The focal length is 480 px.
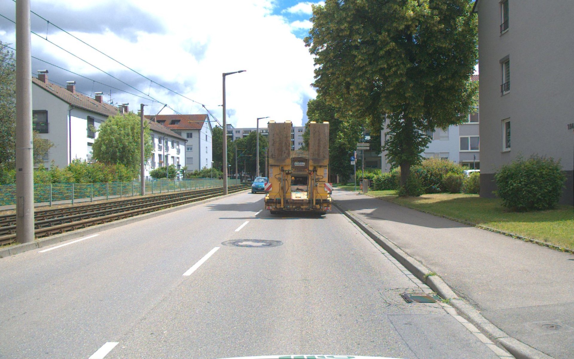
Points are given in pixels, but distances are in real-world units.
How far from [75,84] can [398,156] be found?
153ft

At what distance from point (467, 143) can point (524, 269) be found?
147 feet

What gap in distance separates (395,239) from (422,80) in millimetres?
15391

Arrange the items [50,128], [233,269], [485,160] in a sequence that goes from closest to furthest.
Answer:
[233,269] → [485,160] → [50,128]

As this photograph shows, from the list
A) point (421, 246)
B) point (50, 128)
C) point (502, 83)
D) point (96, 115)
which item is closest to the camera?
point (421, 246)

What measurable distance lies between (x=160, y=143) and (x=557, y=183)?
6998 cm

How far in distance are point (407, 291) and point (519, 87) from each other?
16352 mm

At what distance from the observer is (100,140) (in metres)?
47.9

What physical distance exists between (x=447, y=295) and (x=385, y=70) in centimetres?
1870

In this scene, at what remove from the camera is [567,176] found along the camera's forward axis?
15541mm

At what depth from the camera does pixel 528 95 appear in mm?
19306

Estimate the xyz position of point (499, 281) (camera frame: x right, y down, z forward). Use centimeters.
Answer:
(286, 137, 663)

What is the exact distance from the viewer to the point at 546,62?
17.8 m

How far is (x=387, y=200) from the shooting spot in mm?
26329

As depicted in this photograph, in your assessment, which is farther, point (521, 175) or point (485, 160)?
point (485, 160)

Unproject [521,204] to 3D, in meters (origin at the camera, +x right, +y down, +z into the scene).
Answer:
(7.30, 0.85, 15.34)

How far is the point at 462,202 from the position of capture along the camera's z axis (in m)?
20.3

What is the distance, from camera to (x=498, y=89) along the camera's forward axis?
2242 cm

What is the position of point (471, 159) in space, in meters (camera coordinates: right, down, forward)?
(17.80, -1.60, 47.79)

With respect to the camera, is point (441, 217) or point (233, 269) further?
point (441, 217)

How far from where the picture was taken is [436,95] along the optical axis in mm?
26092

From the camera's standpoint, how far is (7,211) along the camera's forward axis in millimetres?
21676

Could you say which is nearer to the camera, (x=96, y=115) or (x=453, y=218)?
(x=453, y=218)
